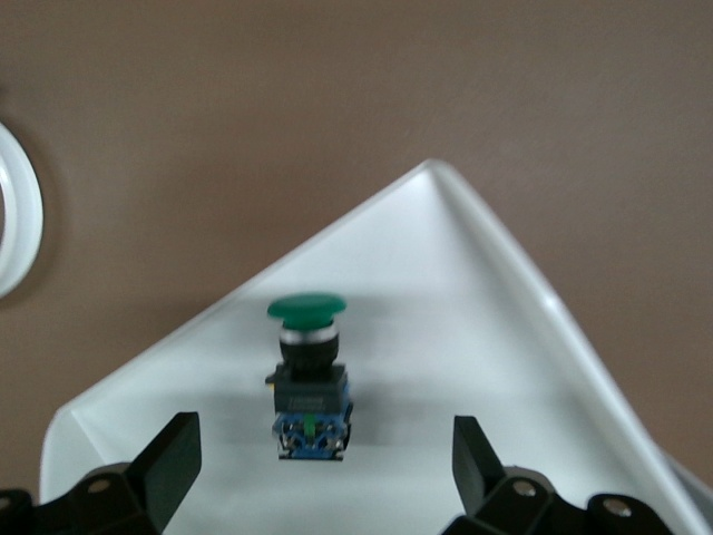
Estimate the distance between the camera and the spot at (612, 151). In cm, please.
28.1

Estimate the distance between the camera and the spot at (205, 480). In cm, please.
33.5

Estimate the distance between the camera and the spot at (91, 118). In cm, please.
31.3

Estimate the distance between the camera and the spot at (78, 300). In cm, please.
32.8

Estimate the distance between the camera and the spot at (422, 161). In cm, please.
29.3

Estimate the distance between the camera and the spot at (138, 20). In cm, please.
30.2

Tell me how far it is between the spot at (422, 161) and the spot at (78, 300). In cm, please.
27.9

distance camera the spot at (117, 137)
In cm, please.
31.3

